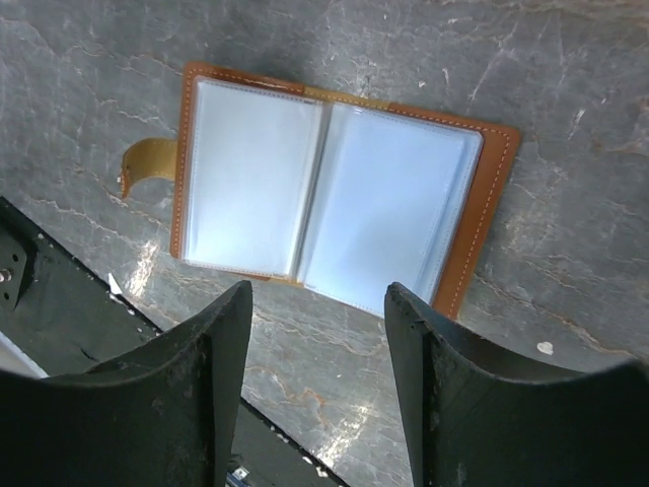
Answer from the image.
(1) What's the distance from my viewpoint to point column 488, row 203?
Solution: Roughly 17.6 centimeters.
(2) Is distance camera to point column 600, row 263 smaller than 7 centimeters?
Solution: No.
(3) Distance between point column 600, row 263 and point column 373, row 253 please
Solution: Roughly 9.9 centimeters.
